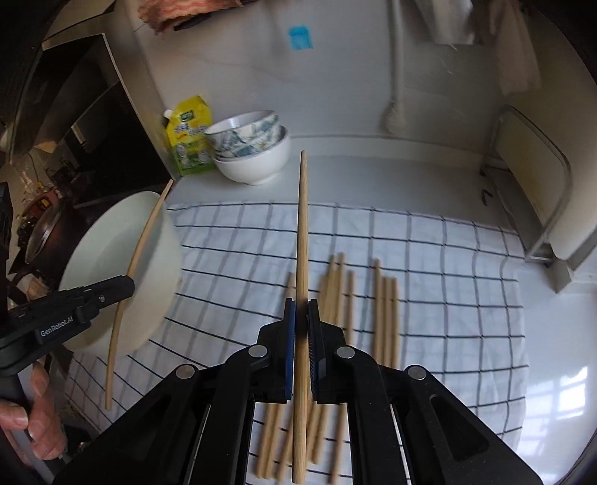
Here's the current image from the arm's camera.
### Give the 3D distance separating the checked cloth at 466,284 and the point at 367,68. Use a full sentence.
distance from the checked cloth at 466,284 to the point at 367,68 is roughly 35.4cm

### Quick one: depth of the checked cloth at 466,284? Use a full sentence.
Relative to the camera, the checked cloth at 466,284 sits at a depth of 22.5cm.

### Which is closest to the camera between the point at 115,290 and the point at 452,368? Use a full sentence.
Of the point at 115,290 and the point at 452,368, the shallower in depth is the point at 115,290.

